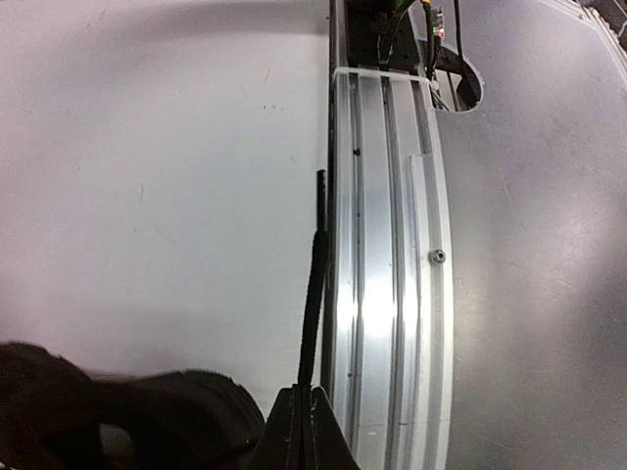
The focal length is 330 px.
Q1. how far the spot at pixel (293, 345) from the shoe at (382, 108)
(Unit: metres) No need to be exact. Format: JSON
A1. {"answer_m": null}

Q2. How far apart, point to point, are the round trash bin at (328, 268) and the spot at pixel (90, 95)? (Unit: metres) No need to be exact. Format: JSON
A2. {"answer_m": null}

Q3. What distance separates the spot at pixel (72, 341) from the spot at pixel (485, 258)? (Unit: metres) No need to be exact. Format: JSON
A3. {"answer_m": 0.33}

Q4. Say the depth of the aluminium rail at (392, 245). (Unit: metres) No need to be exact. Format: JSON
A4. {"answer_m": 0.24}

